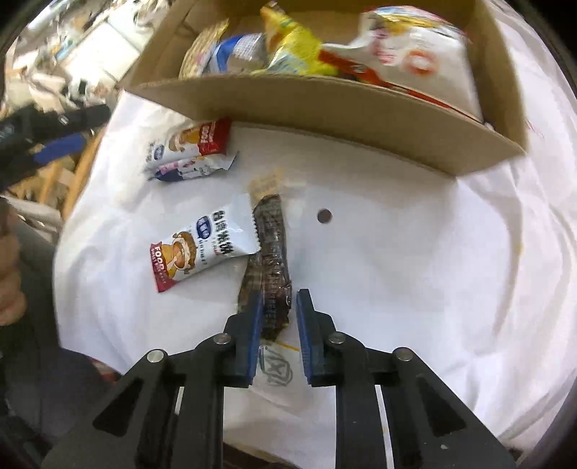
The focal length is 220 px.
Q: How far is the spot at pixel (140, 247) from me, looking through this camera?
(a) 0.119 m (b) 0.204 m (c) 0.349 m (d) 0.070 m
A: b
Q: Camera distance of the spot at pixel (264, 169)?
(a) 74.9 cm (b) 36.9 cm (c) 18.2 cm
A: c
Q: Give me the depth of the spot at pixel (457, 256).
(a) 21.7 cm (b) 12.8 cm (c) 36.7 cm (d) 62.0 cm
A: b
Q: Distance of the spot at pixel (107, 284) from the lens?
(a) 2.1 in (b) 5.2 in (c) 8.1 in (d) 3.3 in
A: c
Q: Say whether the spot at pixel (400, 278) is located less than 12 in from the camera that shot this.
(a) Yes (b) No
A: a
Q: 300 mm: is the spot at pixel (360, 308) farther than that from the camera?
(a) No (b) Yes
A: a
